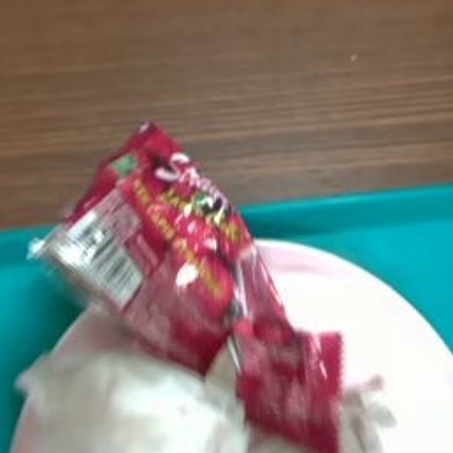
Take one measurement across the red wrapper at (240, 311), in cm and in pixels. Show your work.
Real size ≈ 11.9 cm
Endpoints: (92, 186), (340, 396)
Apparent size = √((340 − 92)² + (396 − 186)²) = 325 px
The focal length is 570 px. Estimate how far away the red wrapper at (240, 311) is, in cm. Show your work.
Distance = focal length × real size / apparent size = 570 × 11.9 / 325 = 20.9 cm
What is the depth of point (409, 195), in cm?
26.1
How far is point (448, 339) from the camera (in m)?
0.25
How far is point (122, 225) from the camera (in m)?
0.21
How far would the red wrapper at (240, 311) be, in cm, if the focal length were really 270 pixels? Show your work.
Distance = focal length × real size / apparent size = 270 × 11.9 / 325 = 9.9 cm
